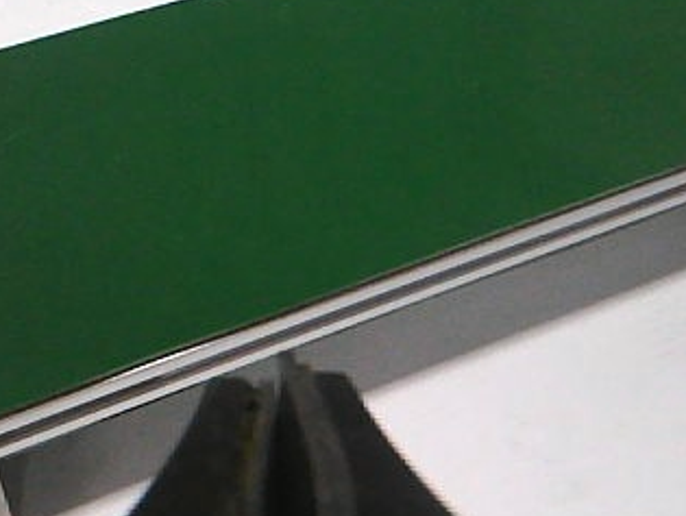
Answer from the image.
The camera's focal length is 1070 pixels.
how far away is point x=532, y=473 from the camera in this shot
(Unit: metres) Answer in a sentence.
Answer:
From where the picture was taken, point x=532, y=473 is about 0.374 metres away.
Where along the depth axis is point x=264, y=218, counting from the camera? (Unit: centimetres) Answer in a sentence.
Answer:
Point x=264, y=218 is at a depth of 34.7 centimetres.
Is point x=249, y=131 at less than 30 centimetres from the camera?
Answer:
nope
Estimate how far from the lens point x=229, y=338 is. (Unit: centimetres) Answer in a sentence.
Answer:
Point x=229, y=338 appears at a camera distance of 32.2 centimetres.
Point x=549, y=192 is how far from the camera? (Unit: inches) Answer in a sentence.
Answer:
Point x=549, y=192 lies at roughly 14.1 inches from the camera.
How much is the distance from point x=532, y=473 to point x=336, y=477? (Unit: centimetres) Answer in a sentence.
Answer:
The distance of point x=532, y=473 from point x=336, y=477 is about 29.1 centimetres.
